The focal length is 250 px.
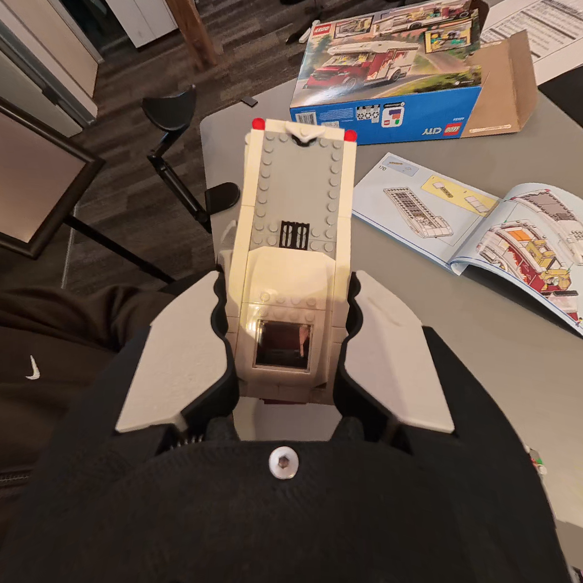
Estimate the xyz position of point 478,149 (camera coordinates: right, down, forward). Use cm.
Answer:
(28.1, -21.4, 37.8)

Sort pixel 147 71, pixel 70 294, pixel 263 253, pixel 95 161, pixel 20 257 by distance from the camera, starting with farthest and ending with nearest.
pixel 147 71, pixel 20 257, pixel 95 161, pixel 70 294, pixel 263 253

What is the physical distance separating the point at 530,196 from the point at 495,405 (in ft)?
1.134

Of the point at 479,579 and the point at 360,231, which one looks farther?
the point at 360,231

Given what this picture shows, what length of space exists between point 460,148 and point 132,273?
70.05 inches

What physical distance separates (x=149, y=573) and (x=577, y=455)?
14.49 inches

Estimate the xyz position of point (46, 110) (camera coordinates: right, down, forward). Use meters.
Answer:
(-2.232, -1.656, 2.261)

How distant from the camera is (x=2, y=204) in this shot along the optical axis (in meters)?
0.451

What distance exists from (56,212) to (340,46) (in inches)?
23.92

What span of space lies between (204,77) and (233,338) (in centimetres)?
304.1

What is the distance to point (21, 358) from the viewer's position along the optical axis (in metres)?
0.264

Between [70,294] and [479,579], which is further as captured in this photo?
[70,294]

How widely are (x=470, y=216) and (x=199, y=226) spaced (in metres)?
1.553

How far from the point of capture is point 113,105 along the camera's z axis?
8.261ft

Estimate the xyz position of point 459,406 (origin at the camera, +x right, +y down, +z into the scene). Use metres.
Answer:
(0.043, 0.029, 0.064)

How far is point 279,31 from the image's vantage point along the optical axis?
2.262 metres

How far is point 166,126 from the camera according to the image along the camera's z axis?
1.502 ft

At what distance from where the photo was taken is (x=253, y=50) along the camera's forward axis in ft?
7.379

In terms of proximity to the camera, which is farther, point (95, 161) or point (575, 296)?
point (95, 161)

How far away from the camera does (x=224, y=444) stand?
5.3 cm

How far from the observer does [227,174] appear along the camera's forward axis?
1.608 ft

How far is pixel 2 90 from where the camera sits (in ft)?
6.785

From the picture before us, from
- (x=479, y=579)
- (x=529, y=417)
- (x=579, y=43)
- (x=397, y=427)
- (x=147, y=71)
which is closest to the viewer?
(x=479, y=579)
